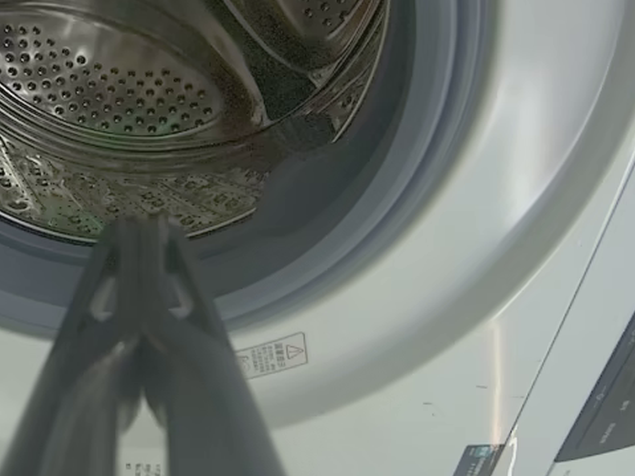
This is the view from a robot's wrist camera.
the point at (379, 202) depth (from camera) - 349 mm
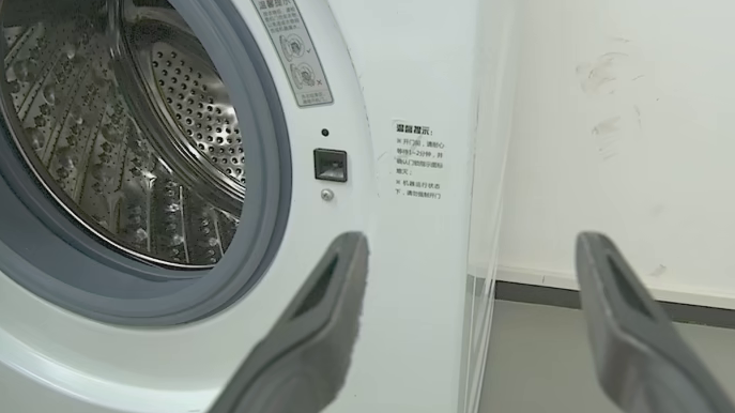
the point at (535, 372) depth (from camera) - 843 mm
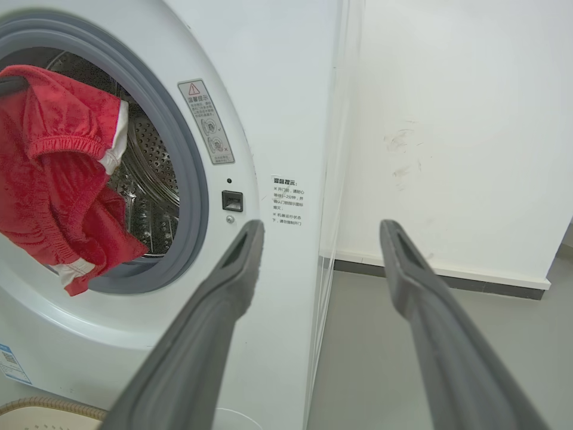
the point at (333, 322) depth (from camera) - 801 mm
